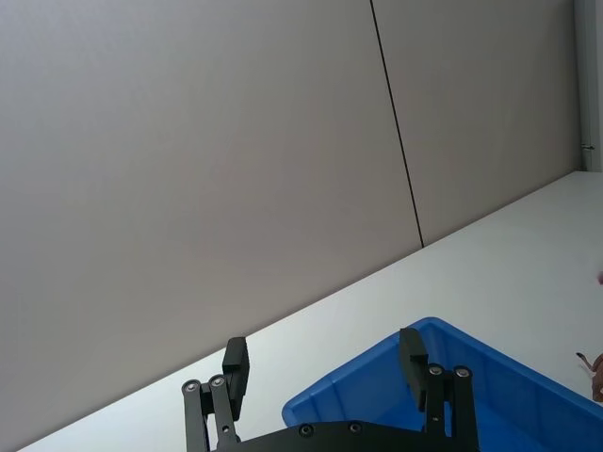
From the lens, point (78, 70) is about 424 mm away.
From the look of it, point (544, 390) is 262 mm from the camera.
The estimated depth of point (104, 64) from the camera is 433 mm.
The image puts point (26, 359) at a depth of 447 mm.
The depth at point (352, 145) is 580 mm.
